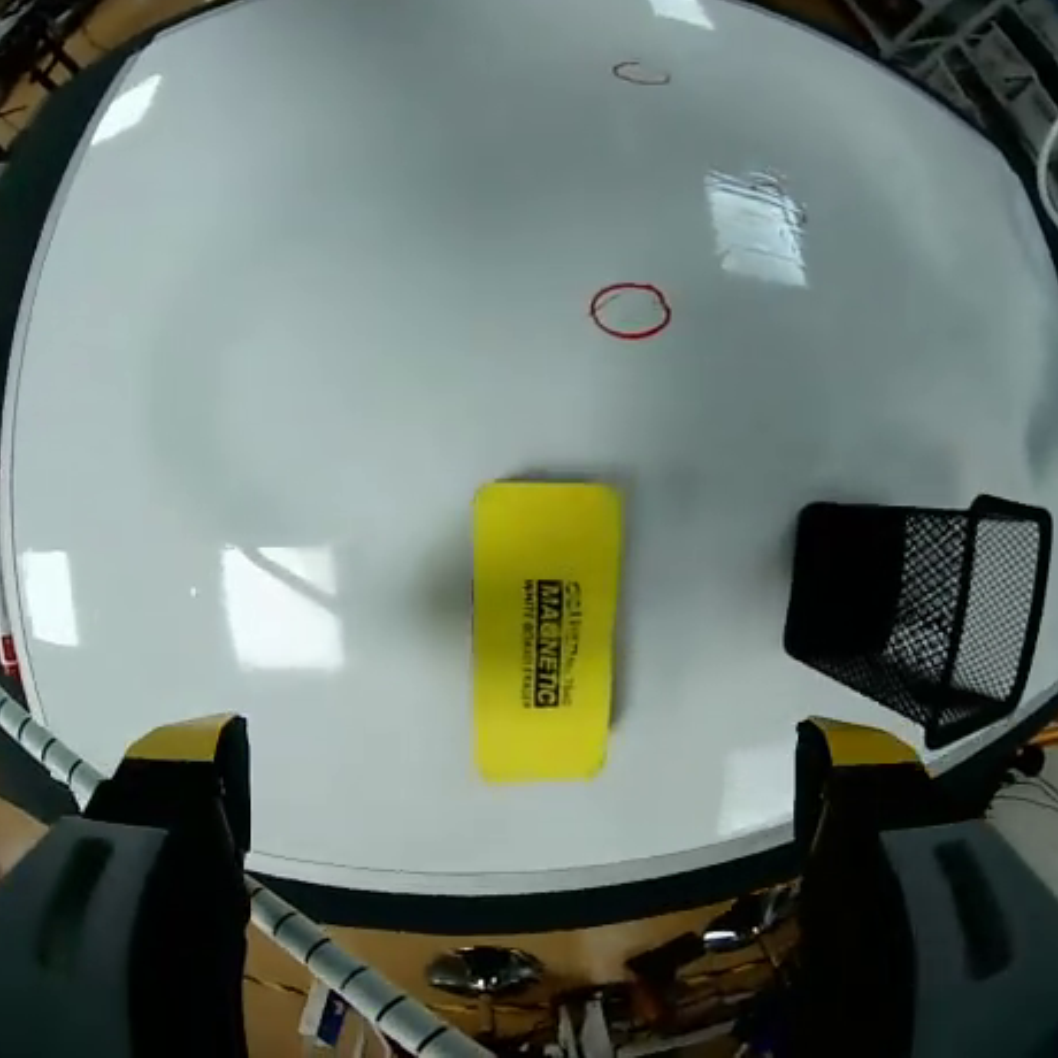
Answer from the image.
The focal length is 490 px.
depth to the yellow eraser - 0.16 metres
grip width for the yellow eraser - 0.05 metres
